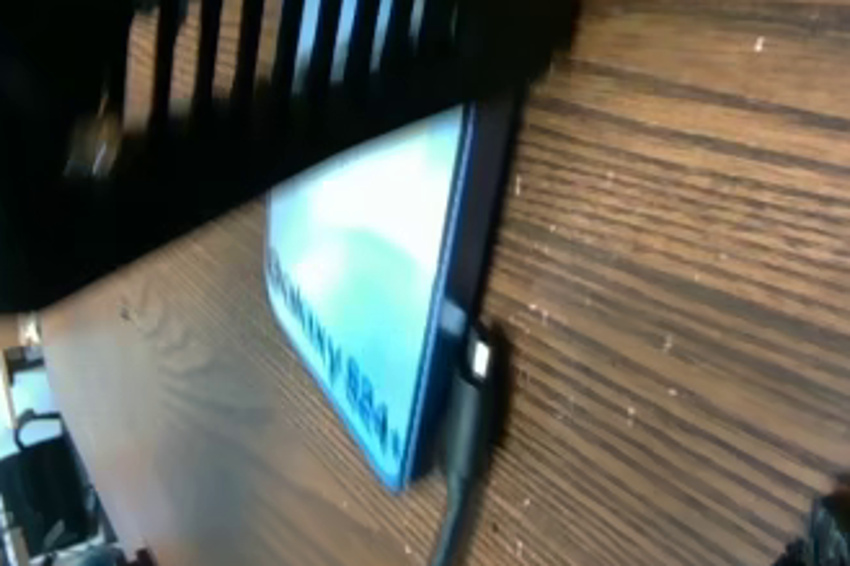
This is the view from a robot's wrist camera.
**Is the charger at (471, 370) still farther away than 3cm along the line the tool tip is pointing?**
yep

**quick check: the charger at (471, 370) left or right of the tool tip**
right

